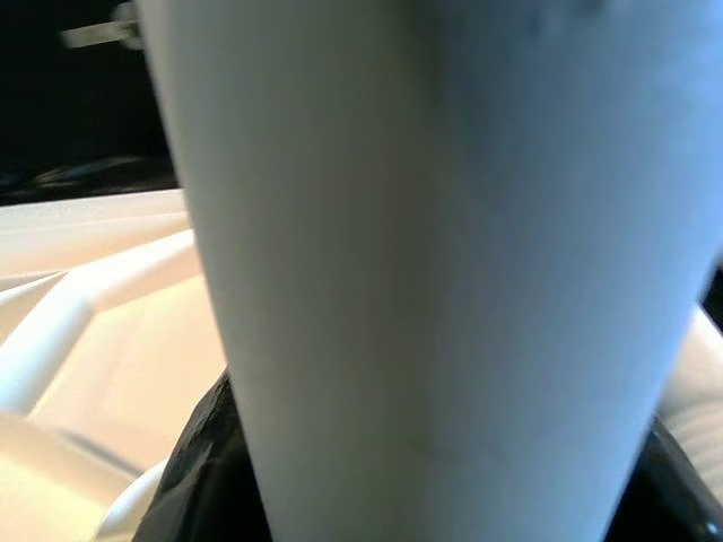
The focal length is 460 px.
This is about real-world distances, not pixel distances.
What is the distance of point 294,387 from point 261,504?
20mm

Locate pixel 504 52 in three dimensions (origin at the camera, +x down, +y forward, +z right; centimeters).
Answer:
(-1.9, 4.1, 1.3)

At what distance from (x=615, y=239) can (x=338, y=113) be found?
31mm

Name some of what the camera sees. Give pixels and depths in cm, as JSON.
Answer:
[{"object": "leg", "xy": [441, 260], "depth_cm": 4.7}]

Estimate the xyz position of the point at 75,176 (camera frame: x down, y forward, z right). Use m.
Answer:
(-0.152, 0.765, -0.477)

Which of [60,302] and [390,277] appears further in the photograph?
[60,302]

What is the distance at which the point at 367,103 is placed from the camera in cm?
4.5

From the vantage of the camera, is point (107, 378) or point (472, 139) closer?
point (472, 139)

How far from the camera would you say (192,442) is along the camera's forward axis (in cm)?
6.4

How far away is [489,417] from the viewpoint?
53 millimetres

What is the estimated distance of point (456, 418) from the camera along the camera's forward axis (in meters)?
0.053

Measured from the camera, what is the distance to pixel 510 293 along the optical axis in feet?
0.157

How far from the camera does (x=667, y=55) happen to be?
41mm

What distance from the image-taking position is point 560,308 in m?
0.049

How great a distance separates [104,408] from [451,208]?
22.6 cm

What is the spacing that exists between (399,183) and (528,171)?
1.2 cm

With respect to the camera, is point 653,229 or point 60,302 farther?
point 60,302

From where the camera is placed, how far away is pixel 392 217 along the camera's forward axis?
0.154 ft
